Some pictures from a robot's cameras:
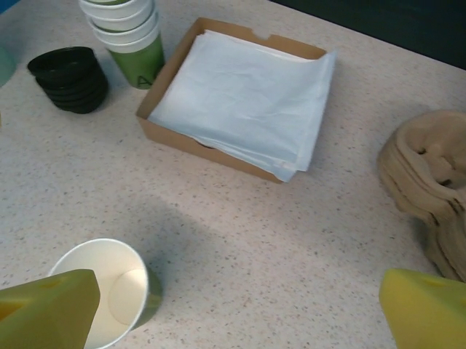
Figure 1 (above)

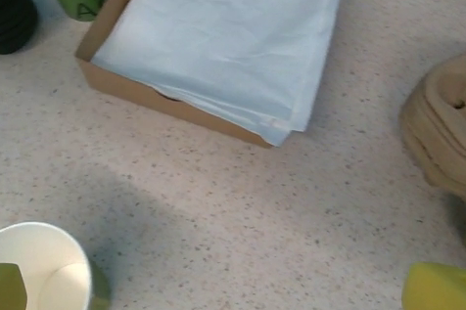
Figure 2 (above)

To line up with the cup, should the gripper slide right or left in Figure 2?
left

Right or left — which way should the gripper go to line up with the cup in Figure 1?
left

